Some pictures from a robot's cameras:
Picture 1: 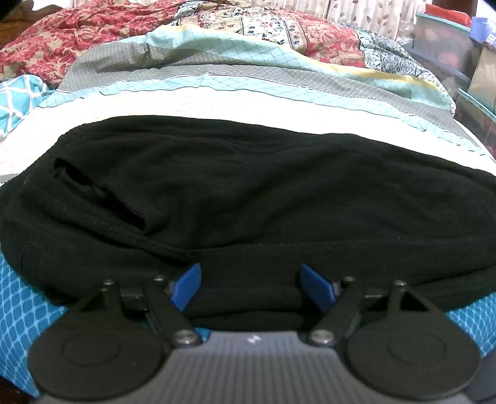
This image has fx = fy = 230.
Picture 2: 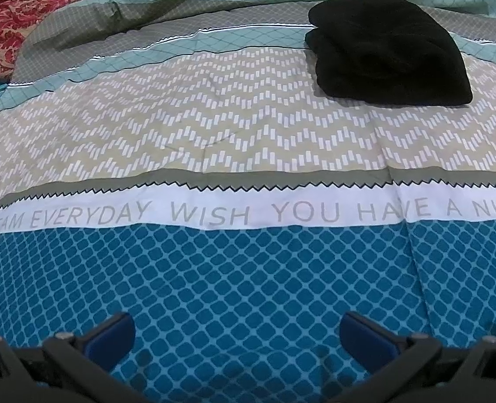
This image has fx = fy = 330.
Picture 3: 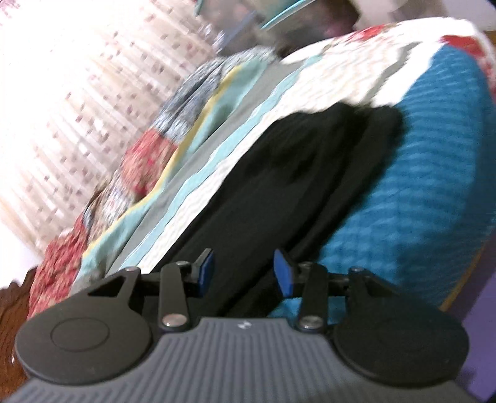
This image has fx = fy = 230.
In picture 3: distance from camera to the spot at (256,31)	0.822 metres.
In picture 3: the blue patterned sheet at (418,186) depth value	0.138 metres.
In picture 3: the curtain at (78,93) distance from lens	1.056 metres.
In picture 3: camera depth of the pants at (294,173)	0.234 metres.
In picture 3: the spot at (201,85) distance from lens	0.829 metres.
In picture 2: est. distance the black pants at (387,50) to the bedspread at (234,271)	0.290 metres.
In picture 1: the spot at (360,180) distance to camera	0.206 metres.
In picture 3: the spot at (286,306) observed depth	0.176 metres.
